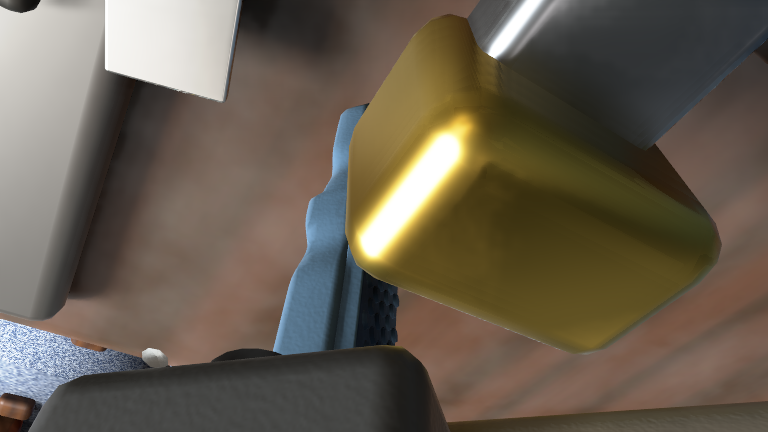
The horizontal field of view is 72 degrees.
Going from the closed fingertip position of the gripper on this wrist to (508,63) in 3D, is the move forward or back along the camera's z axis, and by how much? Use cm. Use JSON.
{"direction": "back", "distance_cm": 6.1}

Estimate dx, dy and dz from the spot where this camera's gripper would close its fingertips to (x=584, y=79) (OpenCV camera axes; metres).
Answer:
(0.026, 0.001, -0.059)

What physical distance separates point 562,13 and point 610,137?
0.020 meters

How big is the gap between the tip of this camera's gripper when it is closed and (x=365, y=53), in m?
0.025

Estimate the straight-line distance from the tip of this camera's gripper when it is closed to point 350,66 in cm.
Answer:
2.5

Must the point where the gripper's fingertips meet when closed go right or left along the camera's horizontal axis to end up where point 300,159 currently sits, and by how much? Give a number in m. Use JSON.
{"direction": "left", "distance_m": 0.029}

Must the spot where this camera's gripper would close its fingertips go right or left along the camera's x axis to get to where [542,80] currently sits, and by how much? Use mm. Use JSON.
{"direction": "right", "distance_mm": 20}

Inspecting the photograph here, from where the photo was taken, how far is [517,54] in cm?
7.3

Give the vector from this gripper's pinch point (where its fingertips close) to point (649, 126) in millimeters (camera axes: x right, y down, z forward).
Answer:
(38, 7, -54)

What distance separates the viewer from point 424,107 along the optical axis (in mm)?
68

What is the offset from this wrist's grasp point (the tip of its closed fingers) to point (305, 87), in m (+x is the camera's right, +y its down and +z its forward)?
(-0.025, -0.015, 0.012)

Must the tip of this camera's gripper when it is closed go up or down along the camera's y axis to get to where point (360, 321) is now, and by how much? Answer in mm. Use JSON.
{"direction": "down", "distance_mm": 37}

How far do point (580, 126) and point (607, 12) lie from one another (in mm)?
15

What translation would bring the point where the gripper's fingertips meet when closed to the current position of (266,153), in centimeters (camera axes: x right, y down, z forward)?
(-3.9, 0.2, 2.6)

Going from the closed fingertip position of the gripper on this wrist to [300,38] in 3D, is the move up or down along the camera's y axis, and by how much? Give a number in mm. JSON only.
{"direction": "up", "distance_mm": 26}

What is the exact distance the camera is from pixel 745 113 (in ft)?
0.512

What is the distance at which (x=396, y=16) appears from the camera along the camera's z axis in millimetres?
135

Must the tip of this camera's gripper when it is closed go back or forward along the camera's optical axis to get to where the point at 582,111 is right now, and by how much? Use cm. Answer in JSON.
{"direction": "back", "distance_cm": 5.6}

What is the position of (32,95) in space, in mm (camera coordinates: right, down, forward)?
(-87, -30, 131)

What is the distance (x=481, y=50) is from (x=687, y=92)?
32mm
